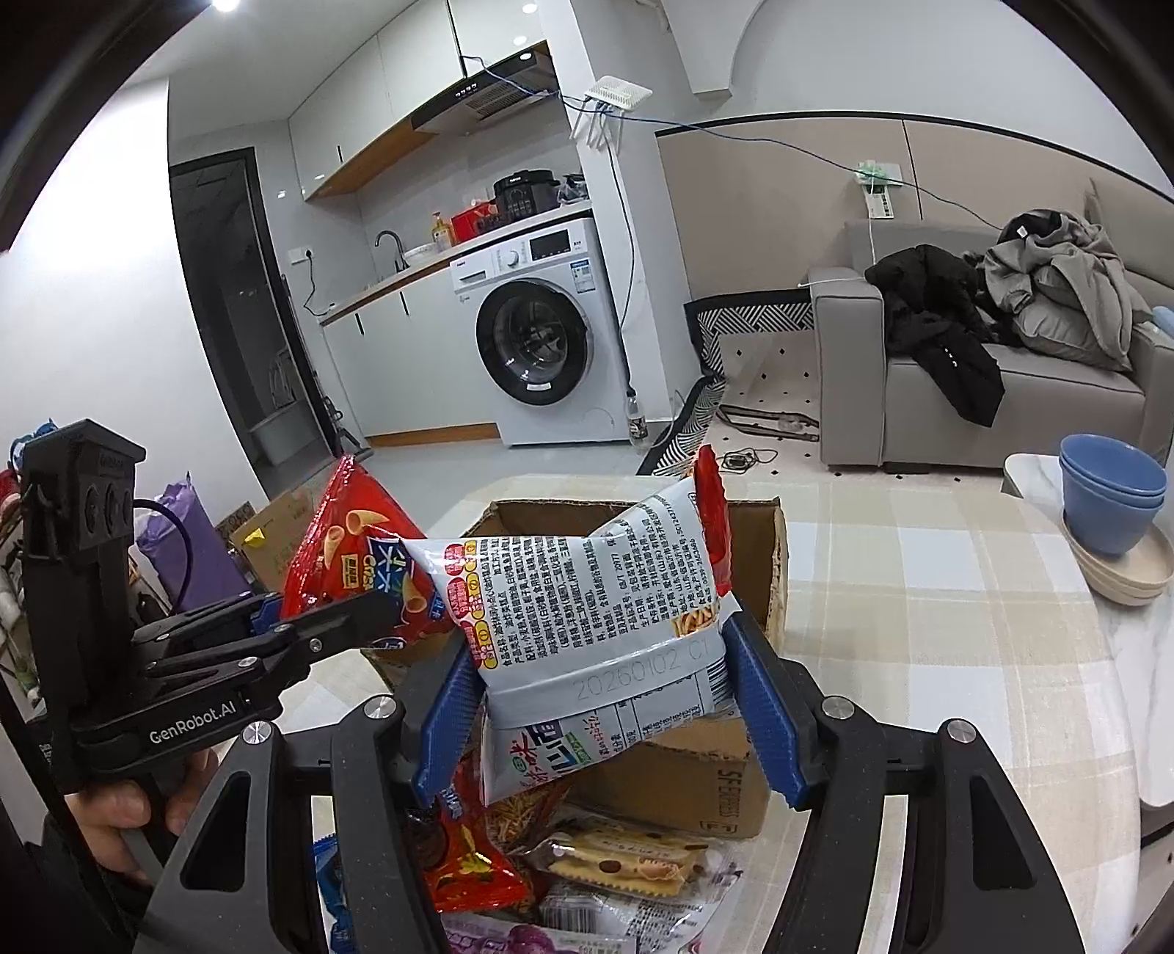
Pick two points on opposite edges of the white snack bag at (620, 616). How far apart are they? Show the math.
True size ≈ 6.0 cm
Endpoints: (476, 662), (715, 587)
Apparent size = sqrt((715 - 476)^2 + (662 - 587)^2) = 250 px
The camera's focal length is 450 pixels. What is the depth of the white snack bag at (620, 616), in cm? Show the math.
Distance from the camera = focal length * true size / apparent size = 450 * 6.0 / 250 = 10.8 cm
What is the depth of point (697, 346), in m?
2.014
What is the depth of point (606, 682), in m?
0.101
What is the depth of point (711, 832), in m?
0.191
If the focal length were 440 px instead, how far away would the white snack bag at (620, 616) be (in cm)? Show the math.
Distance from the camera = focal length * true size / apparent size = 440 * 6.0 / 250 = 10.6 cm
